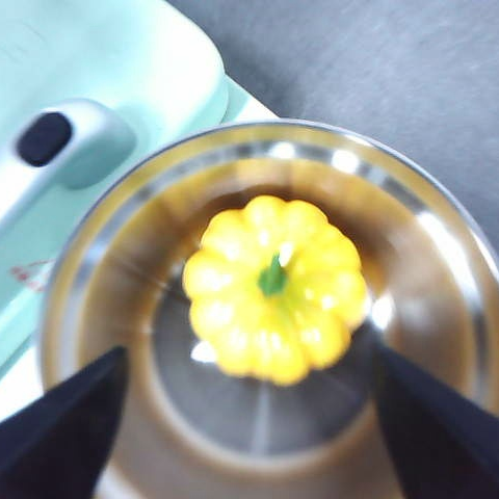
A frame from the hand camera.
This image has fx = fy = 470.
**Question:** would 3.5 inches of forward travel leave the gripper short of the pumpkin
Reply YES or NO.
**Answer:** NO.

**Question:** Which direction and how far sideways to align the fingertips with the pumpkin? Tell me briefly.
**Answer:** It comes to 0.4 inches to the right.

